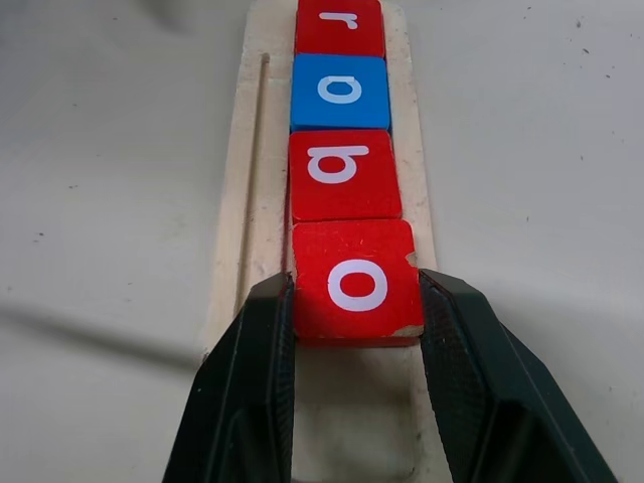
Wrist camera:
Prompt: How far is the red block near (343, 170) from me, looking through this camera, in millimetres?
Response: roughly 111 millimetres

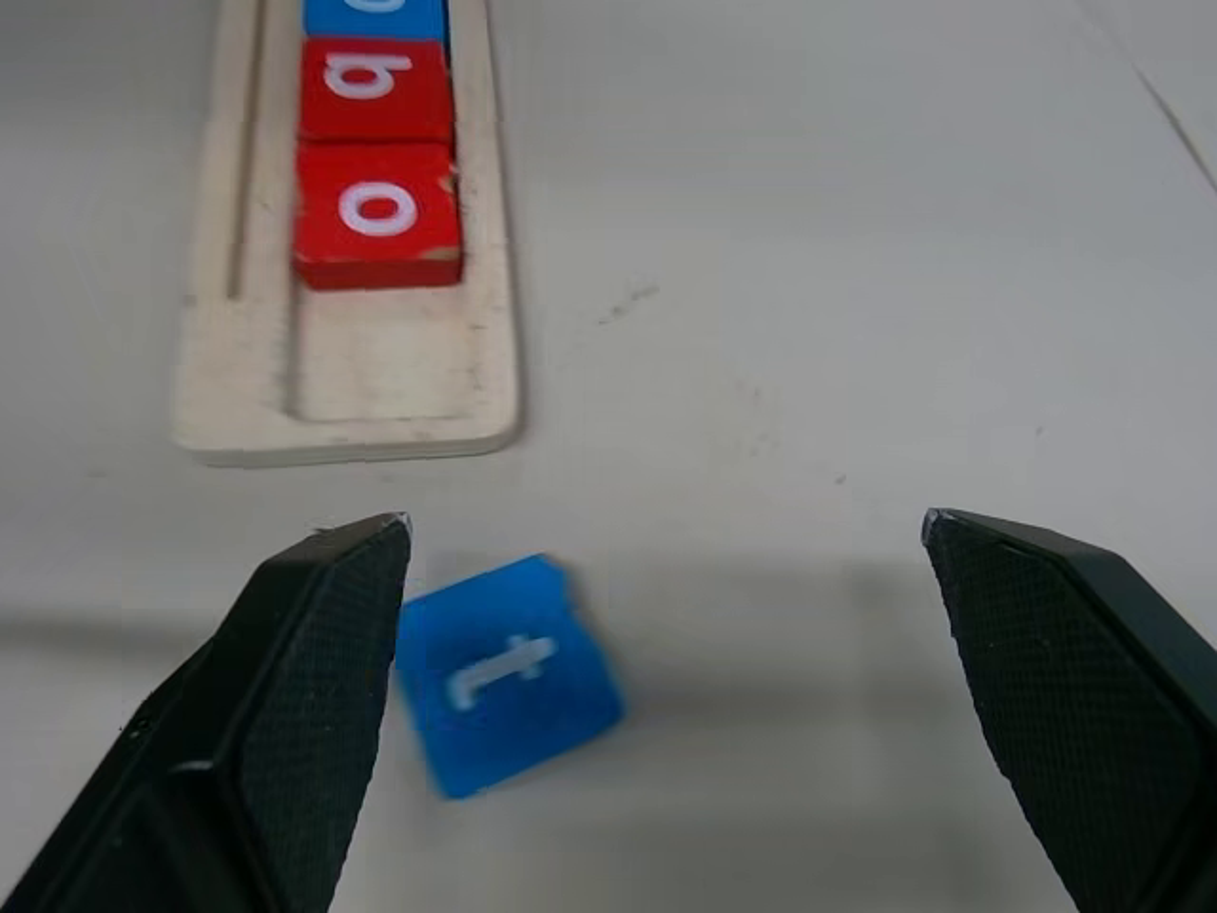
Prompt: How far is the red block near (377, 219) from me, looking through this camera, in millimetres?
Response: roughly 144 millimetres

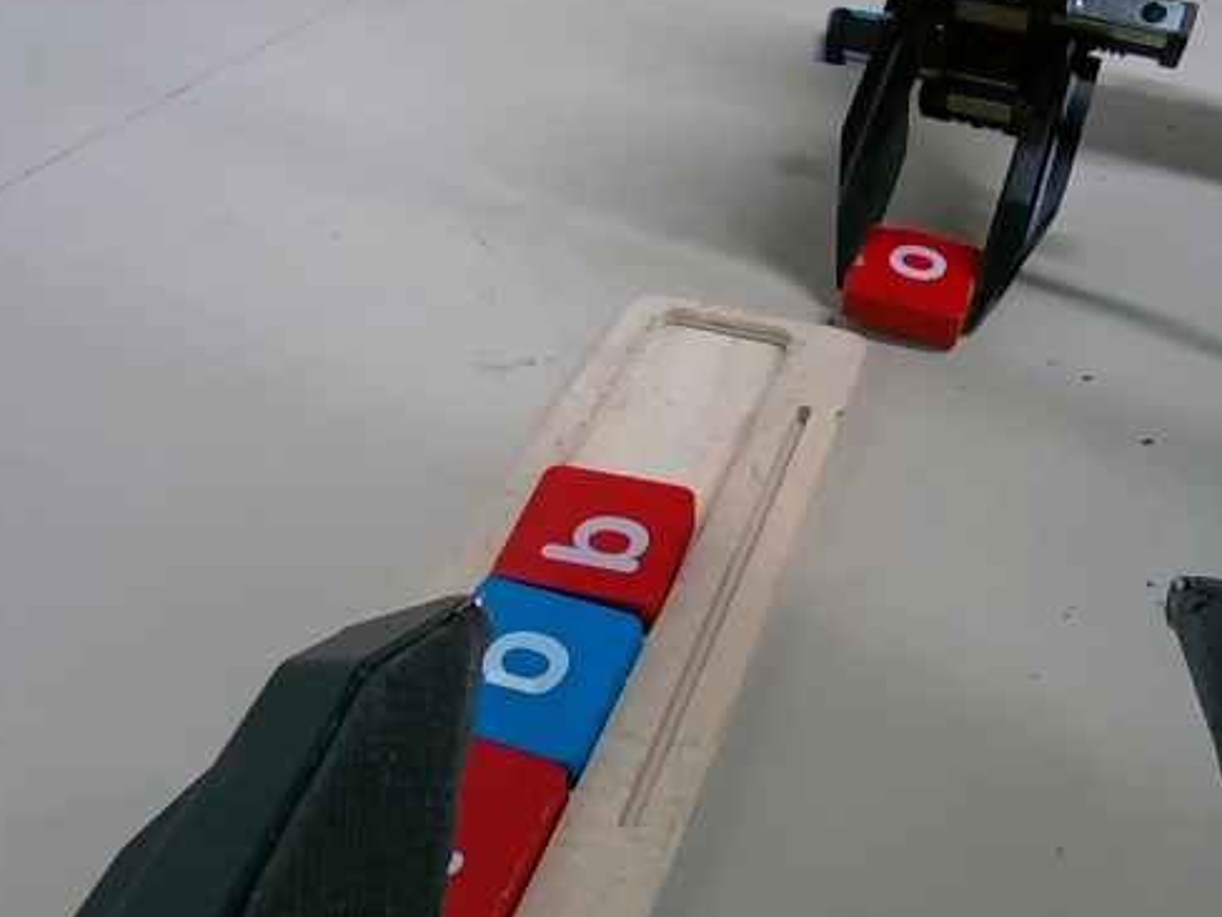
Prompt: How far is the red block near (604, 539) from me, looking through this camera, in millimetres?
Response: roughly 185 millimetres

